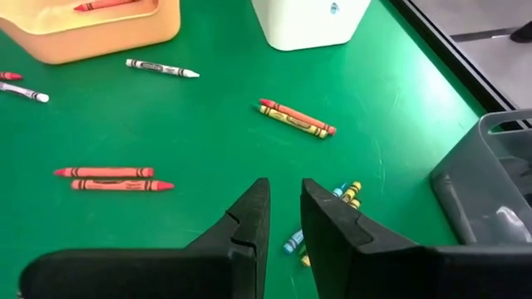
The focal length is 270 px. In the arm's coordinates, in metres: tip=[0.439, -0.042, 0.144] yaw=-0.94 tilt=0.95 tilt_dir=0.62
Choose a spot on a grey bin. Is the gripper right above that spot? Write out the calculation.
Grey bin: at (480, 177)
Spot straight below the gripper: (273, 263)
Gap right in the image ≈ 0.164 m
Gap up in the image ≈ 0.053 m
Image right, in the arm's axes = (cos(yaw), sin(yaw)) = (cos(-0.94), sin(-0.94)) = (0.590, -0.808)
Image up, in the arm's axes = (-sin(yaw), cos(yaw)) = (0.808, 0.590)
Move = gap right × image right + gap up × image up = 0.164 × (0.590, -0.808) + 0.053 × (0.808, 0.590) = (0.140, -0.101) m
New position = tip + move = (0.439, -0.042) + (0.140, -0.101) = (0.579, -0.143) m
Distance to move = √(0.140² + (-0.101)²) = 0.173 m
Lined up (within 0.02 m)? 0.173 ≥ 0.02, so no
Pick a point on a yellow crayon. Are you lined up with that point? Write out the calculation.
Yellow crayon: at (311, 129)
Spot straight below the gripper: (273, 263)
Gap right in the image ≈ 0.042 m
Gap up in the image ≈ 0.134 m
Image right, in the arm's axes = (cos(yaw), sin(yaw)) = (cos(-0.94), sin(-0.94)) = (0.590, -0.808)
Image up, in the arm's axes = (-sin(yaw), cos(yaw)) = (0.808, 0.590)
Move = gap right × image right + gap up × image up = 0.042 × (0.590, -0.808) + 0.134 × (0.808, 0.590) = (0.133, 0.045) m
New position = tip + move = (0.439, -0.042) + (0.133, 0.045) = (0.572, 0.003) m
Distance to move = √(0.133² + 0.045²) = 0.140 m
Lined up (within 0.02 m)? 0.140 ≥ 0.02, so no
